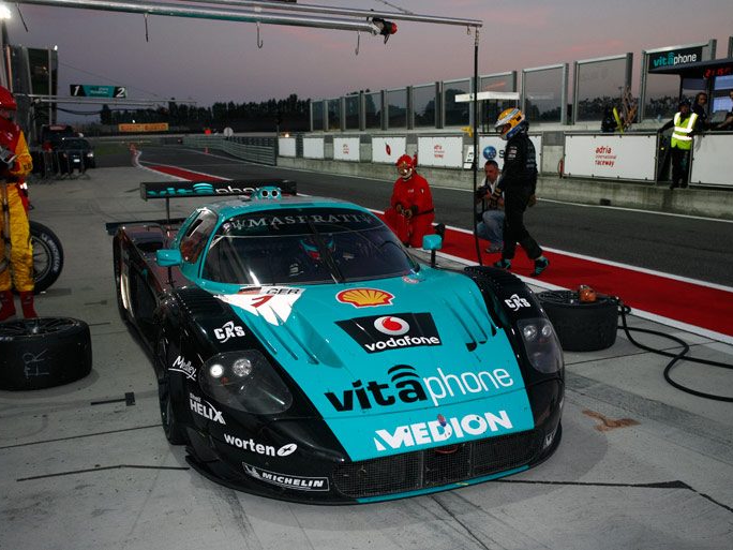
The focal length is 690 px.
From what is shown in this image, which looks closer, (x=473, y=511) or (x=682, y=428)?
(x=473, y=511)

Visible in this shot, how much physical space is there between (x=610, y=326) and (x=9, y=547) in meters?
4.22

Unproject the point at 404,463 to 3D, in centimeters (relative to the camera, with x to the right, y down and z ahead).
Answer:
(16, 80, 292)

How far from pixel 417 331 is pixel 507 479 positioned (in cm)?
85

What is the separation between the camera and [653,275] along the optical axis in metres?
8.35

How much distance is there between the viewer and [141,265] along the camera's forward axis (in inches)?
212

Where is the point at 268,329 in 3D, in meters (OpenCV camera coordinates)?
(-0.50, 0.28, 3.52)

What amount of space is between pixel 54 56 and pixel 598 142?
57.0 metres

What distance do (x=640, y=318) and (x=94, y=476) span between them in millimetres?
4900

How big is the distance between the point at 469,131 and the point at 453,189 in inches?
136

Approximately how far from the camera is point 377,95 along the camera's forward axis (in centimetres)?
3450

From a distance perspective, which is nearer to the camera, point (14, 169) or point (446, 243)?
point (14, 169)

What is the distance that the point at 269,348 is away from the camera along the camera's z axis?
336 centimetres

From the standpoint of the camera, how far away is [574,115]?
23.6 m

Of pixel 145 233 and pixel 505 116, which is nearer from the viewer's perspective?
pixel 145 233

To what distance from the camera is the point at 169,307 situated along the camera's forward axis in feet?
12.7

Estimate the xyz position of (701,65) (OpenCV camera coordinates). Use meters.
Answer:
(9.29, -5.80, 19.16)

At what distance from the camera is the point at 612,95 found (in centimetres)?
2230

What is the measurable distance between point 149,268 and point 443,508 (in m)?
3.06

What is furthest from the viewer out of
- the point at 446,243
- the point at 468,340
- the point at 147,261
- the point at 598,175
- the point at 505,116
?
the point at 598,175

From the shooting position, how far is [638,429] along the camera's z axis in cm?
393

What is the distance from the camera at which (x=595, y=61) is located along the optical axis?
22145mm

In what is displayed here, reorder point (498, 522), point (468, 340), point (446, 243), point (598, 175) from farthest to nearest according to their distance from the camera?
1. point (598, 175)
2. point (446, 243)
3. point (468, 340)
4. point (498, 522)
